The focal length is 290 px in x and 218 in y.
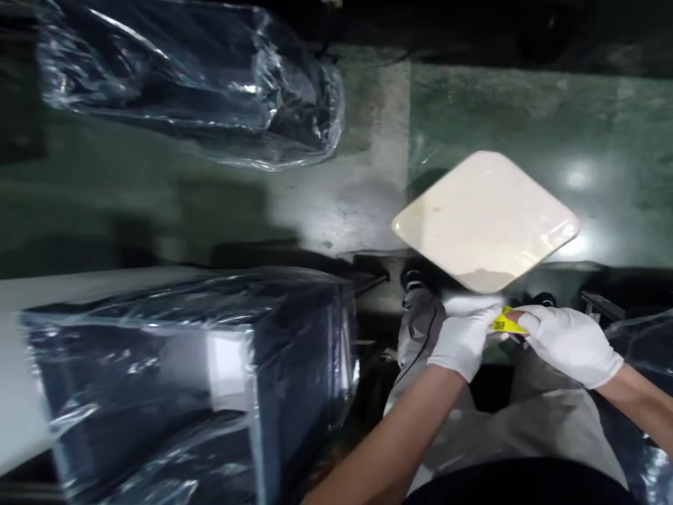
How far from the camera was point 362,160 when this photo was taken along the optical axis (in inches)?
44.45

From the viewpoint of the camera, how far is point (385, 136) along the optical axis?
107.6cm

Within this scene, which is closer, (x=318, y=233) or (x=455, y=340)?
(x=455, y=340)

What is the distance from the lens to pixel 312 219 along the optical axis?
1.296 metres

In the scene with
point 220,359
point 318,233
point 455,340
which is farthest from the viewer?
point 318,233

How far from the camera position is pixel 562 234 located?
1.434 ft

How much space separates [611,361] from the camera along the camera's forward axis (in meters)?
0.228

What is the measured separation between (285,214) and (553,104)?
1.125 metres

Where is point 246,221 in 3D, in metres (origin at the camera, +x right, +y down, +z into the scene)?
(-0.312, -0.156, 1.437)

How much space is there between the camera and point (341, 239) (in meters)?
1.270

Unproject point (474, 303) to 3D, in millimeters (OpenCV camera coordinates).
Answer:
(558, 305, 1171)

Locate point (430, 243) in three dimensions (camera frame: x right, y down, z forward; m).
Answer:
(0.167, -0.026, 0.556)

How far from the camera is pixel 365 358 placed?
117.0 centimetres

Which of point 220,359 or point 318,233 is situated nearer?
point 220,359

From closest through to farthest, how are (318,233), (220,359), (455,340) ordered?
(455,340), (220,359), (318,233)

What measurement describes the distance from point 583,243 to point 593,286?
0.240 meters

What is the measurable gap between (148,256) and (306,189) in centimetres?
81.1

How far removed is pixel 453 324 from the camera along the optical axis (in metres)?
0.358

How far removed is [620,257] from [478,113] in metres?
0.880

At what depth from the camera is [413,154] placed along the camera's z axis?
3.398 ft

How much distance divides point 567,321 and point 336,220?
106.1 cm

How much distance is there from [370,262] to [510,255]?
2.551 feet
